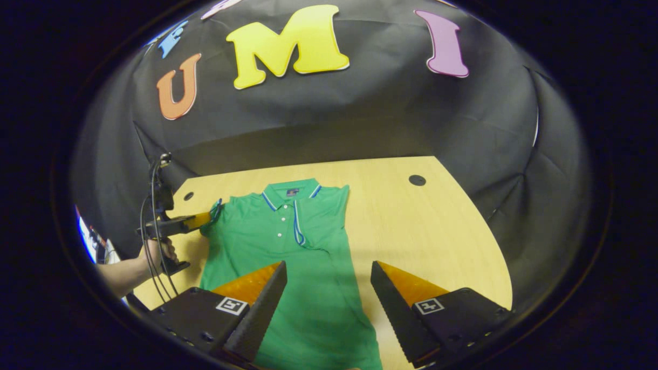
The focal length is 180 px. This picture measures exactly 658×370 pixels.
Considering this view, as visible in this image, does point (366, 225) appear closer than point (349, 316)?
No

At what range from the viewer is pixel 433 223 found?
353mm

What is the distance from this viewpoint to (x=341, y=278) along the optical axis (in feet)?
0.91

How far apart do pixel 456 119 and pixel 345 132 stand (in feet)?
1.27

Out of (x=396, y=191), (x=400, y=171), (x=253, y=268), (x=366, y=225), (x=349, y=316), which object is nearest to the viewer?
(x=349, y=316)

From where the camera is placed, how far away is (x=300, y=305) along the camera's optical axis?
9.16 inches

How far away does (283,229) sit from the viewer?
0.39m

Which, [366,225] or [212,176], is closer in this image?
[366,225]

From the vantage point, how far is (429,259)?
11.00 inches

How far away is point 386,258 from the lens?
0.30 metres

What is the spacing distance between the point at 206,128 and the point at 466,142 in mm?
942

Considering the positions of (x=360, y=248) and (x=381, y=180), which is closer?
(x=360, y=248)

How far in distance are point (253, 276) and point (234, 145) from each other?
563 mm

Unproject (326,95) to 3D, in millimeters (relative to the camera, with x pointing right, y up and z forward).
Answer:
(-8, 278, 413)

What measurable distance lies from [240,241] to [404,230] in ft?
1.27

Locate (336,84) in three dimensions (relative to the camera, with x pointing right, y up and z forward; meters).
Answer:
(0.021, 0.305, 0.388)

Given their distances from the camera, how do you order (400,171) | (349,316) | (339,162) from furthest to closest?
(339,162)
(400,171)
(349,316)

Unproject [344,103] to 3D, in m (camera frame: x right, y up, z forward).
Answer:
(0.042, 0.256, 0.427)

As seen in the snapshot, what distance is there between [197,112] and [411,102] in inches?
27.95

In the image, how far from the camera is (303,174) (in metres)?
0.58

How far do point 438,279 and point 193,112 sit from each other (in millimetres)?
893

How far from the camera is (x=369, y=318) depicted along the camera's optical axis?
0.665 feet

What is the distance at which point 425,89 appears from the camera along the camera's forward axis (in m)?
0.36
